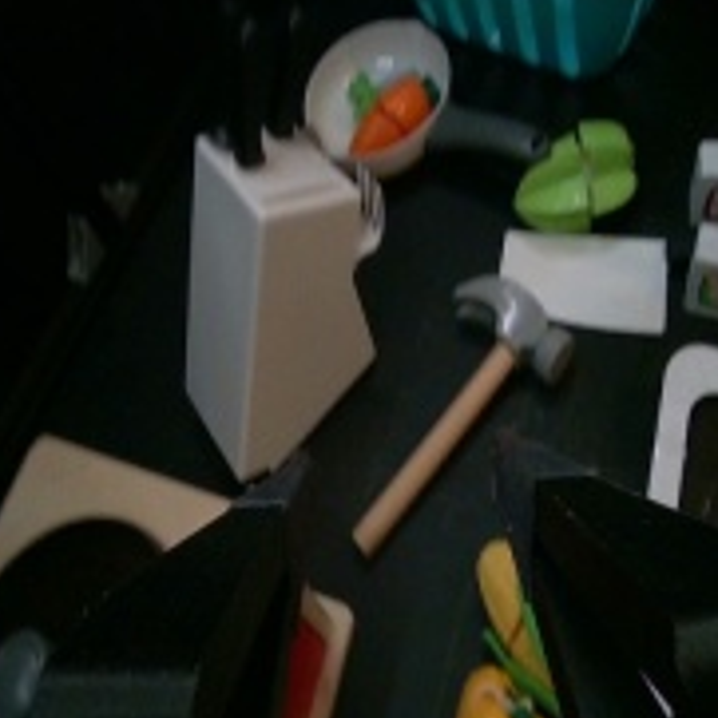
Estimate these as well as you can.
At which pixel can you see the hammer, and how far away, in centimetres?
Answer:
(458, 422), 34.6 centimetres
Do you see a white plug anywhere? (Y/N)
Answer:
N.
